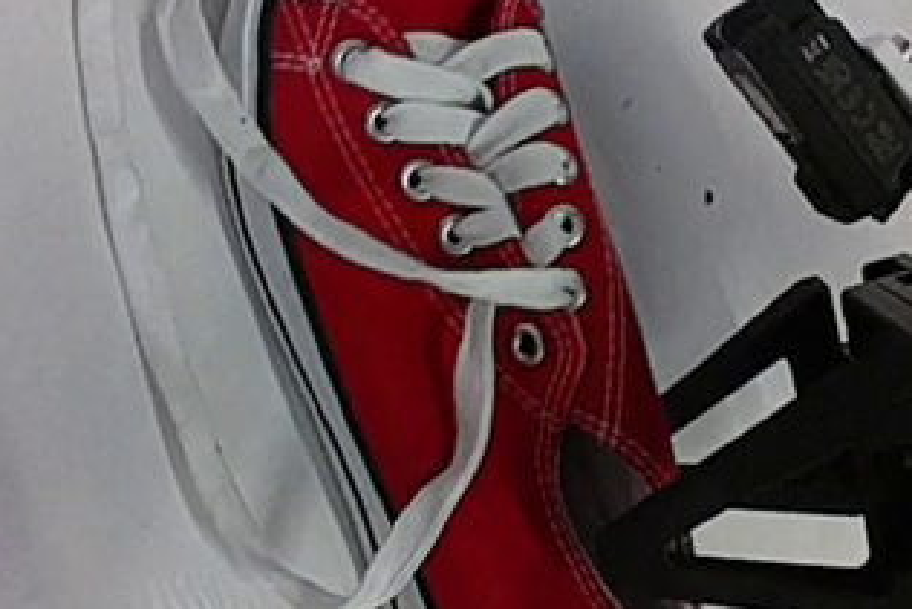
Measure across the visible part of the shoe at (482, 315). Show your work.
Actual size ~ 8.9 cm
Edges: (277, 375), (621, 275)
Size in pixels = sqrt((621 - 277)**2 + (375 - 275)**2) = 358 px
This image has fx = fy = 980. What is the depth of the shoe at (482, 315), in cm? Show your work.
Distance from the camera = focal length * actual size / size in pixels = 980 * 8.9 / 358 = 24.4 cm
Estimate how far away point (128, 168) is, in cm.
22.8
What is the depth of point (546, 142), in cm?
24.0
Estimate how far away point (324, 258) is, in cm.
22.3
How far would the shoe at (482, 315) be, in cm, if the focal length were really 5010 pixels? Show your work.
Distance from the camera = focal length * actual size / size in pixels = 5010 * 8.9 / 358 = 124.6 cm
